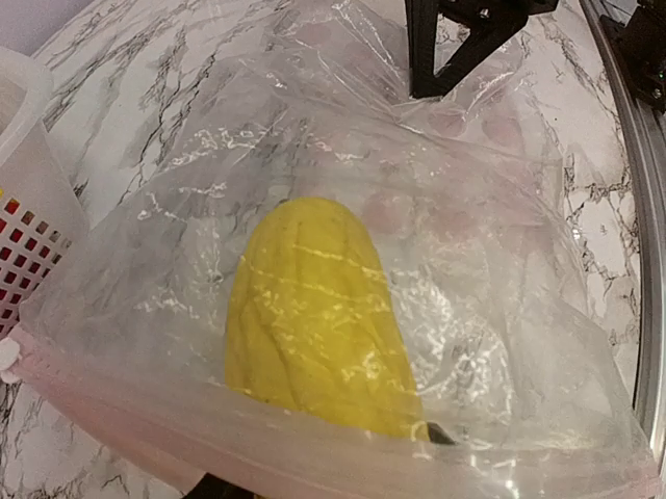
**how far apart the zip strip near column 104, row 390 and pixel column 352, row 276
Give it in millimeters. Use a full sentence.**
The vector from the zip strip near column 104, row 390 to pixel column 352, row 276 has a length of 144 mm.

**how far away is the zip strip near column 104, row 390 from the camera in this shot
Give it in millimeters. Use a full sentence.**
The distance from the camera to the zip strip near column 104, row 390 is 148 mm.

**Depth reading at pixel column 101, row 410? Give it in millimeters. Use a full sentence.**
From where the picture was taken, pixel column 101, row 410 is about 144 mm away.

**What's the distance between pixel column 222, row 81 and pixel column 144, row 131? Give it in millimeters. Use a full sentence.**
From pixel column 222, row 81 to pixel column 144, row 131 it is 71 mm.

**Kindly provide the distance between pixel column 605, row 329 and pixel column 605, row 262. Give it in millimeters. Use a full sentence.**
Between pixel column 605, row 329 and pixel column 605, row 262, the distance is 44 mm.

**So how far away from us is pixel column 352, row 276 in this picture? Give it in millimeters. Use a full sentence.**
Pixel column 352, row 276 appears at a camera distance of 149 mm.

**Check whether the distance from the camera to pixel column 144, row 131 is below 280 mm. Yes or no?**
yes

